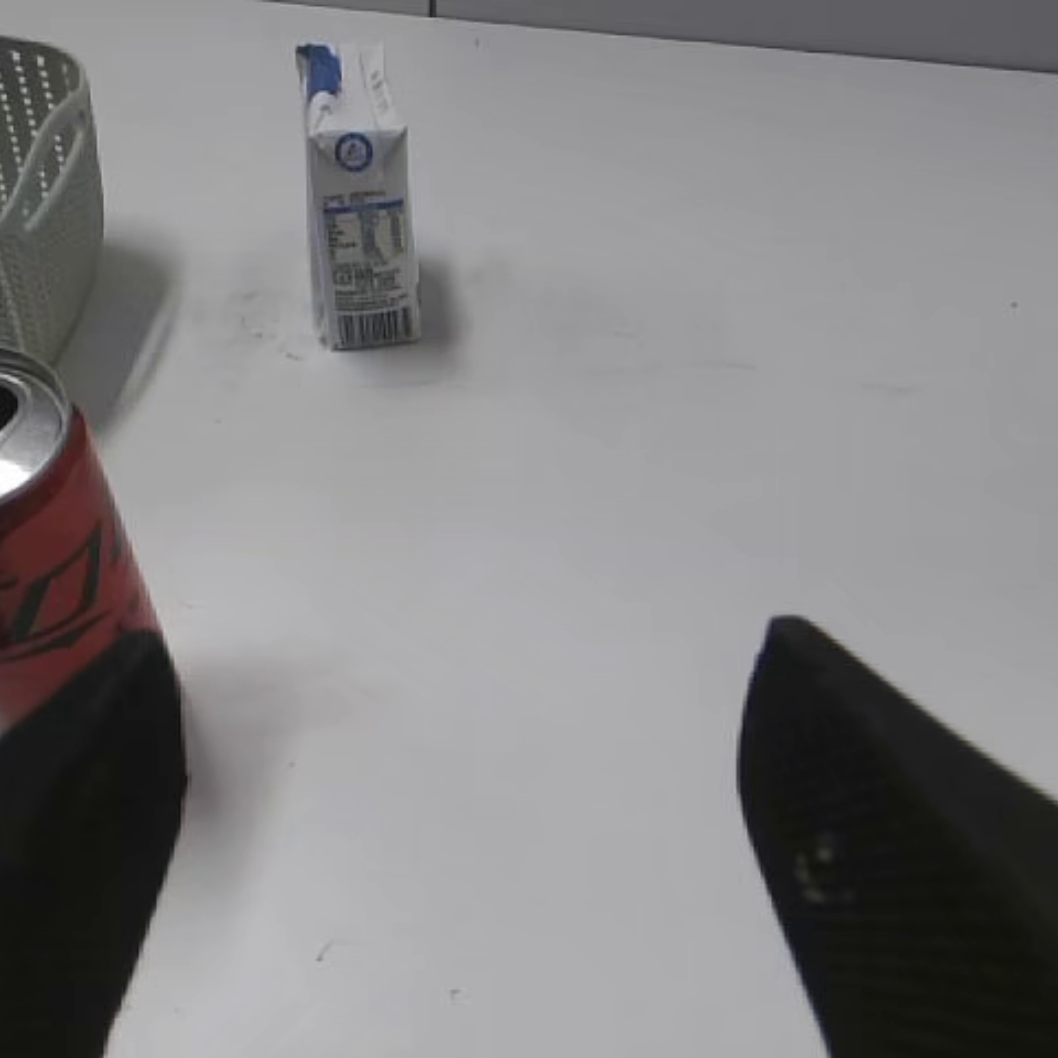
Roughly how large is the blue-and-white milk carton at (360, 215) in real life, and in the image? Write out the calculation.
True size ≈ 12.4 cm
Edges: (349, 44), (369, 348)
Apparent size = √((369 − 349)² + (348 − 44)²) = 305 px
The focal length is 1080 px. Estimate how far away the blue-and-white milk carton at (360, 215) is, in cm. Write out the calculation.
Depth = focal length × true size / apparent size = 1080 × 12.4 / 305 = 43.9 cm
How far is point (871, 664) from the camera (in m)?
0.381
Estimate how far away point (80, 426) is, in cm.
27.6
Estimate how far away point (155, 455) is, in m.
0.442
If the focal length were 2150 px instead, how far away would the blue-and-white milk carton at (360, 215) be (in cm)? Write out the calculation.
Depth = focal length × true size / apparent size = 2150 × 12.4 / 305 = 87.4 cm
